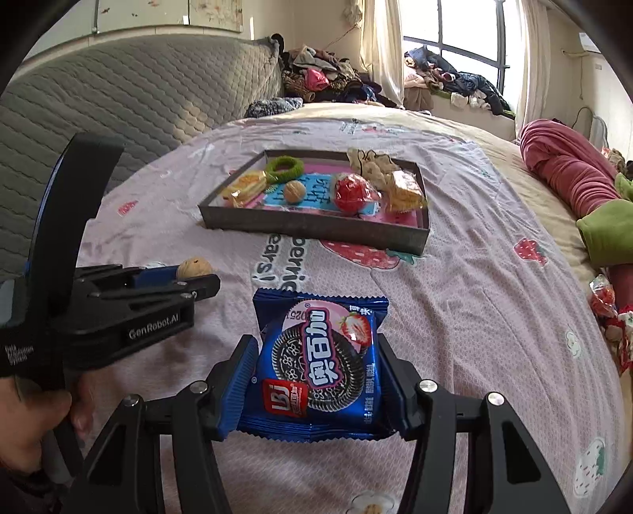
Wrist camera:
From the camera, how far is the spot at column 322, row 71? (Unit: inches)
53.7 in
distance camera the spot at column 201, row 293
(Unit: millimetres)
168 mm
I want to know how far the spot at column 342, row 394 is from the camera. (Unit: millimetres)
87 mm
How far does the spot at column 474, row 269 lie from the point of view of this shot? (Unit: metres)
0.231 m
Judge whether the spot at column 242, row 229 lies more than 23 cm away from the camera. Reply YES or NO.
YES
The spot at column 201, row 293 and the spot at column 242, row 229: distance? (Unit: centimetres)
15.9 cm
